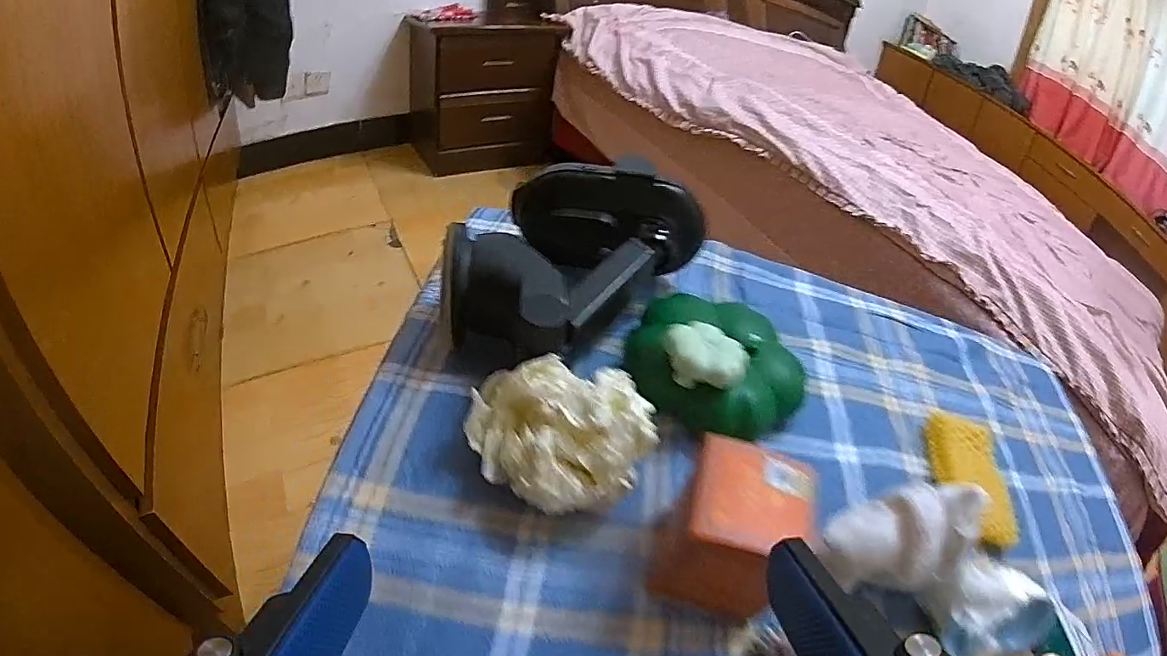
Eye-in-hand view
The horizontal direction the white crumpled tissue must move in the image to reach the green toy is left.
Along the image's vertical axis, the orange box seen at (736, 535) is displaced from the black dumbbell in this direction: down.
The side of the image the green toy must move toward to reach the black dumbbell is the left.
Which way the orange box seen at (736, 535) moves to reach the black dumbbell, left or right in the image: left.
